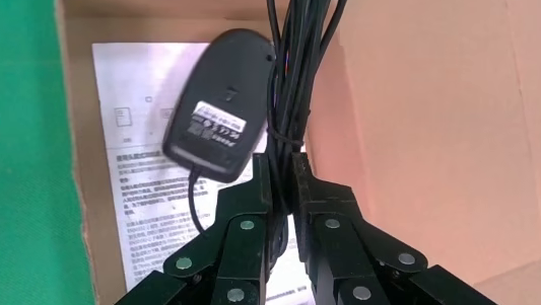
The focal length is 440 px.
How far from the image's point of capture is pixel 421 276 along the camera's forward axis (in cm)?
9.5

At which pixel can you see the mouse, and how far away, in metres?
(219, 107), 0.292 metres

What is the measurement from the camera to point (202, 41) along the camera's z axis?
1.001 feet

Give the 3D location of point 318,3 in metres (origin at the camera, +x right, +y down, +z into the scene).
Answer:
(0.014, -0.044, 0.132)

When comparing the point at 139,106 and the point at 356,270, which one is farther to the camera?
the point at 139,106

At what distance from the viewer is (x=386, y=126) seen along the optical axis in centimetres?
30.3

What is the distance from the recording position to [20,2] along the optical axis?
0.259m

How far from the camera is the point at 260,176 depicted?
0.140 metres

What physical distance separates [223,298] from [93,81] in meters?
0.223

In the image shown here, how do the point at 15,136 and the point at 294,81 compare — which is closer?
the point at 294,81

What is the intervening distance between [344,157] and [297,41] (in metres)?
0.180

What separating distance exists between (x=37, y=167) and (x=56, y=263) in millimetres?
58

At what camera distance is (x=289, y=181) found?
0.491 feet

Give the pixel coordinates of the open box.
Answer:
[74,99]

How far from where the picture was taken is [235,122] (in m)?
0.295

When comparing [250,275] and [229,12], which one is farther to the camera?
[229,12]

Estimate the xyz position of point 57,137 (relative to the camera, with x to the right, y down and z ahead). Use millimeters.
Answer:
(-128, -9, 260)

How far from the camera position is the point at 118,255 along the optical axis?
0.268 m
